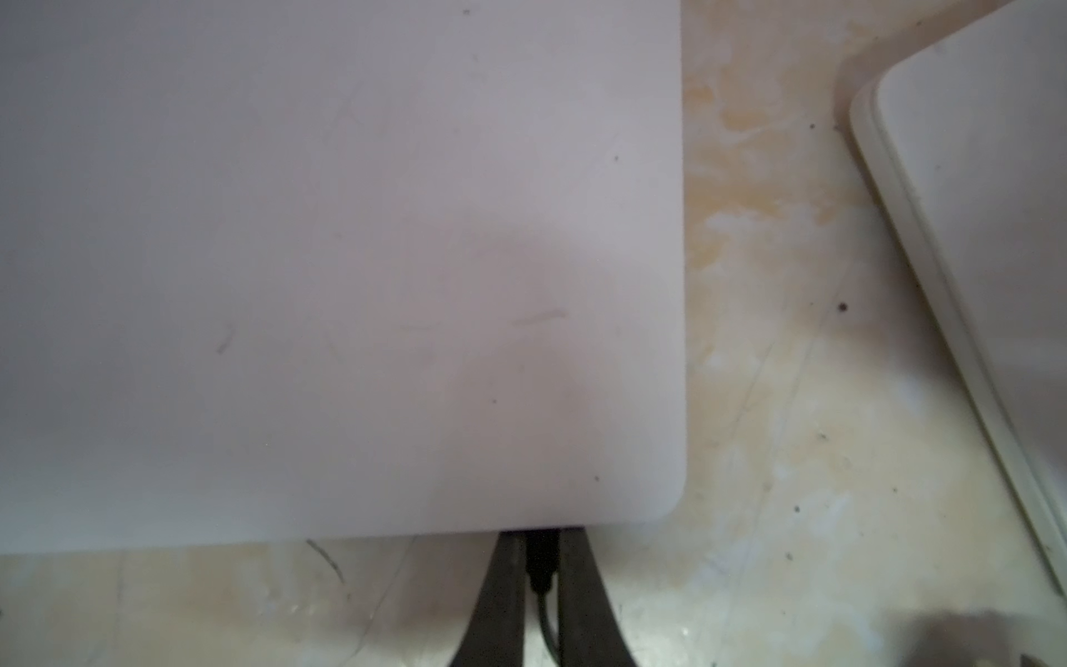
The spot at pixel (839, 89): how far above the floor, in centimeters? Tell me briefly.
It's 0.0 centimetres up.

